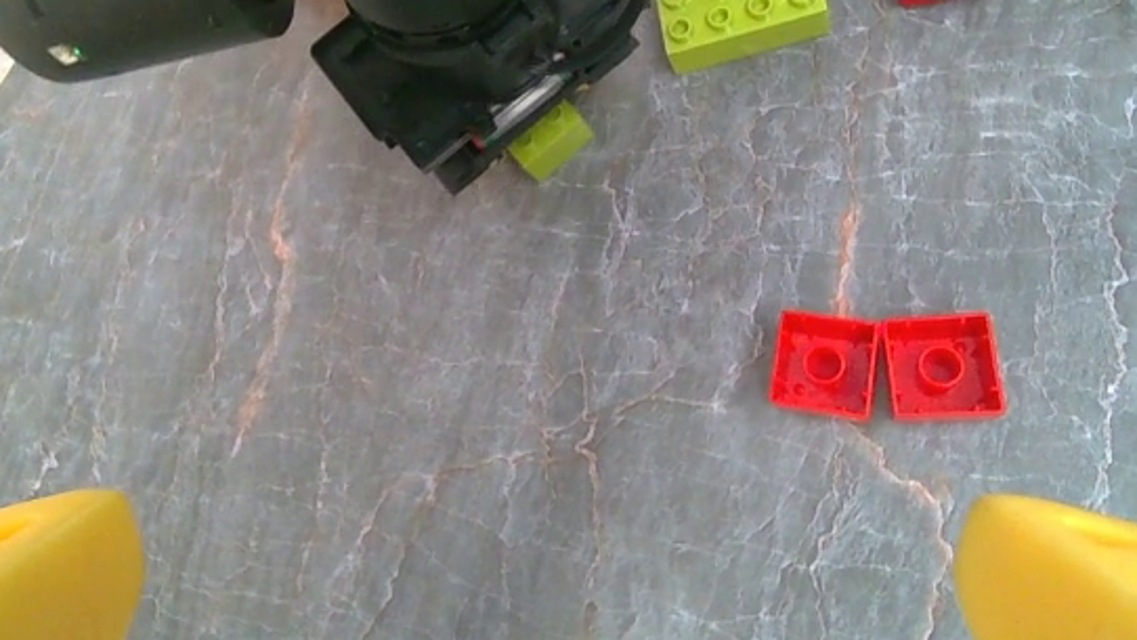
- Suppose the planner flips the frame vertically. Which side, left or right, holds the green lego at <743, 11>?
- Right
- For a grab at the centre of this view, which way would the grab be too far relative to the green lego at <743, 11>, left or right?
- Left
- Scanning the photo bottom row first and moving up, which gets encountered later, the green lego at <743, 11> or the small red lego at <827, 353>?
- The green lego
